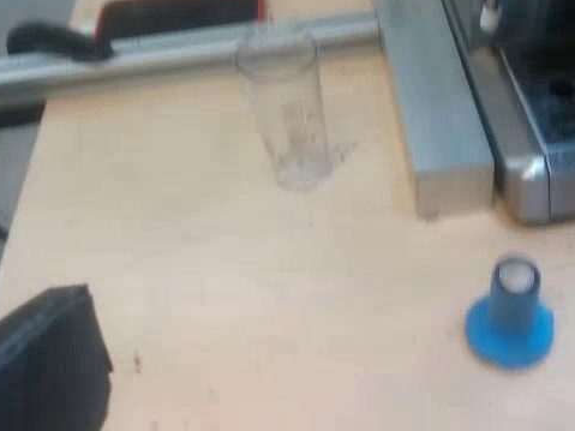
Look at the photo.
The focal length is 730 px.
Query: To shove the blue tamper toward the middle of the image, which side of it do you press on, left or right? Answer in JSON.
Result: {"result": "right"}
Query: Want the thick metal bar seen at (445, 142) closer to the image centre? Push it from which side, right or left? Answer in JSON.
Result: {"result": "right"}
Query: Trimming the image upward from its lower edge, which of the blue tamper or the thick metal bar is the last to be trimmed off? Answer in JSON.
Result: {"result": "the thick metal bar"}
